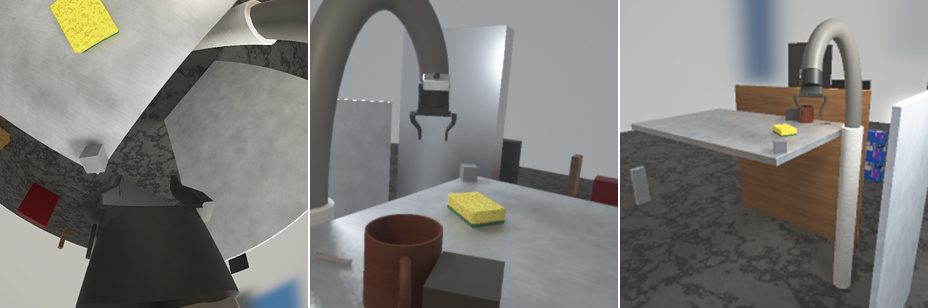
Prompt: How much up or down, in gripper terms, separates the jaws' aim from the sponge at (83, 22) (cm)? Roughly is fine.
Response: 22 up

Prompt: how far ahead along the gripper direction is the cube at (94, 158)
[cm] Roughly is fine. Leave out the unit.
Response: 8

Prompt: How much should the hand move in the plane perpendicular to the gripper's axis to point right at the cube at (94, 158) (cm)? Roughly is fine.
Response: 9 left / 1 up

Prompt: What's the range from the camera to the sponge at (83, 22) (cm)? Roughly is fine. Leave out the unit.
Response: 13

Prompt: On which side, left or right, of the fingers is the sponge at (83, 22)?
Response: left

